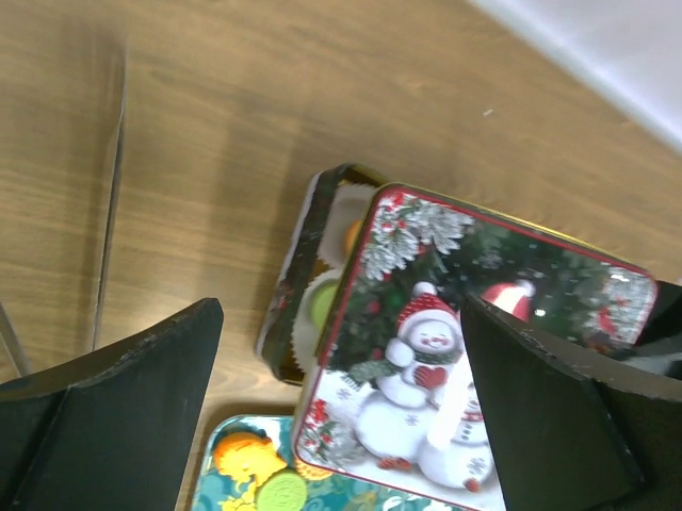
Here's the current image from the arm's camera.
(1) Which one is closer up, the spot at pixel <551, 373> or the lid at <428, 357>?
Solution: spot at pixel <551, 373>
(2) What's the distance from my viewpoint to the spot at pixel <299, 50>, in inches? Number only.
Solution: 13.3
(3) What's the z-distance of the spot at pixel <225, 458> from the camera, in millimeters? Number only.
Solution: 313
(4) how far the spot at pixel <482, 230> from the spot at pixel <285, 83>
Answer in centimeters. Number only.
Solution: 20.7
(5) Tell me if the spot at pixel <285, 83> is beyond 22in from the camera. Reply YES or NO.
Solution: NO
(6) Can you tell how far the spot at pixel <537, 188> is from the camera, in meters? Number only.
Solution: 0.485
